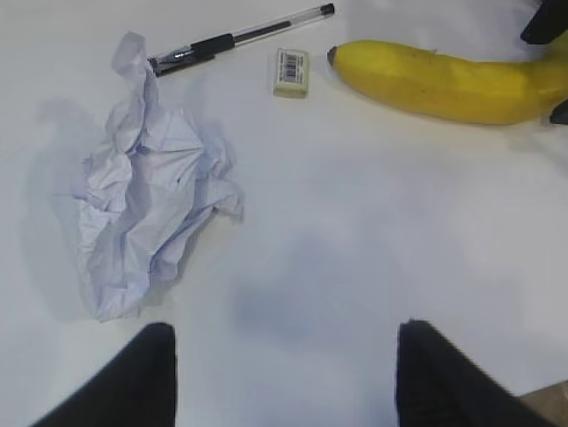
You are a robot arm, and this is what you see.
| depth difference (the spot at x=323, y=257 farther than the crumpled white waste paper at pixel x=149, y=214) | 2 inches |
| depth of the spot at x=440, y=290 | 14 inches |
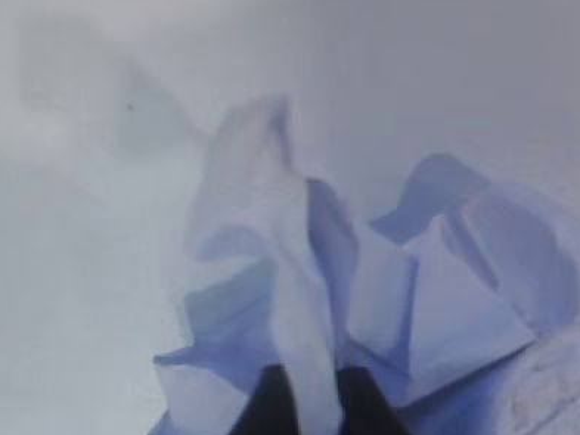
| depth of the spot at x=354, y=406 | 4 inches |
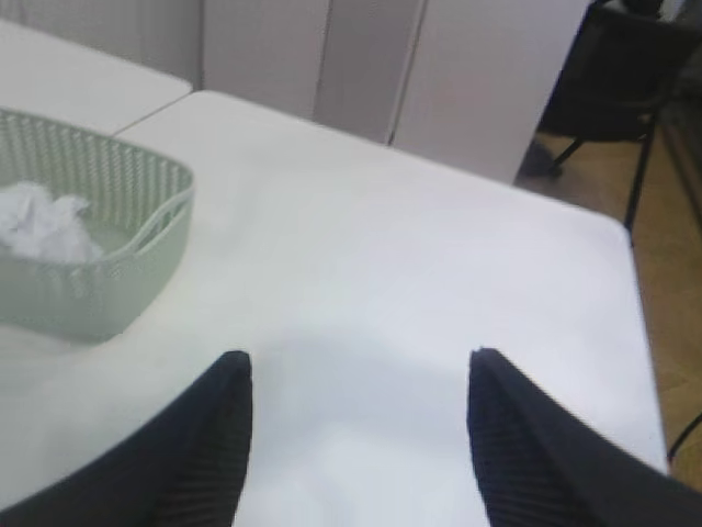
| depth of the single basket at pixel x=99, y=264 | 13 inches |
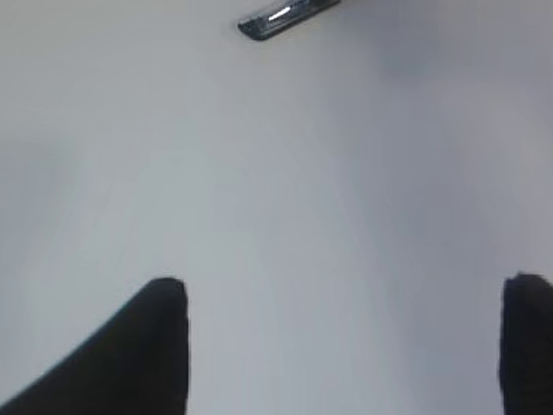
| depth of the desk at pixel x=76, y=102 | 14 inches |
